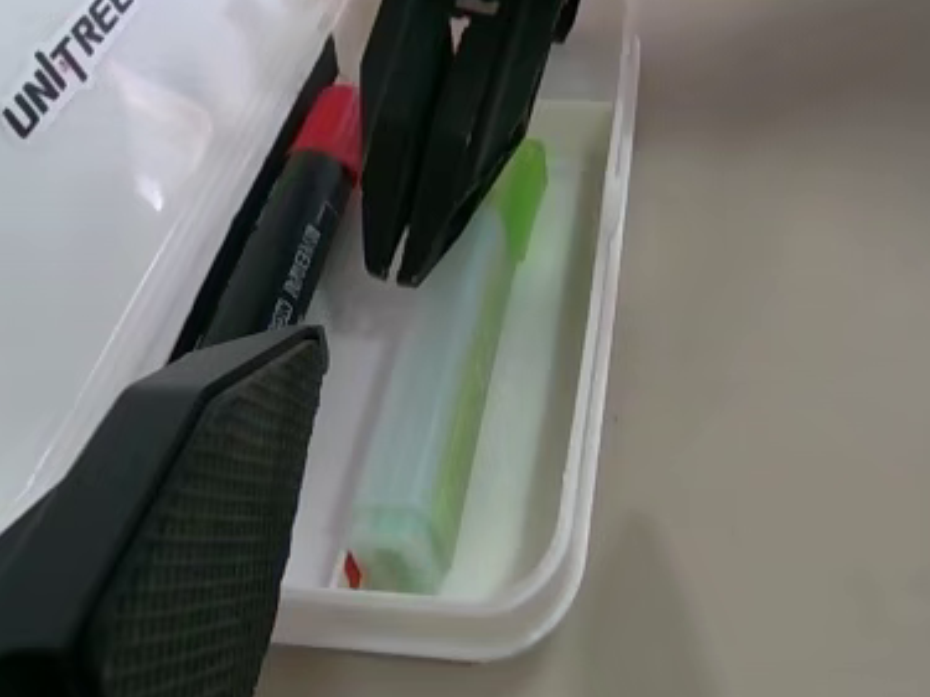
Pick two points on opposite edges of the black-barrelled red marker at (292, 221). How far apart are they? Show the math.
Real span ~ 1.8 cm
Opposite edges: (264, 208), (331, 240)
Span in the image = sqrt((331 - 264)**2 + (240 - 208)**2) = 74 px
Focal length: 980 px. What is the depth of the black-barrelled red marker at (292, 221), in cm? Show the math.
Depth = focal length * real span / span in the image = 980 * 1.8 / 74 = 23.8 cm
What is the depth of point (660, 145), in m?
0.259
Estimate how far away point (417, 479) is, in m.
0.189
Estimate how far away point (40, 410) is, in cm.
19.0
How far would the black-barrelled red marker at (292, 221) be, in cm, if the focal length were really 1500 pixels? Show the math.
Depth = focal length * real span / span in the image = 1500 * 1.8 / 74 = 36.5 cm
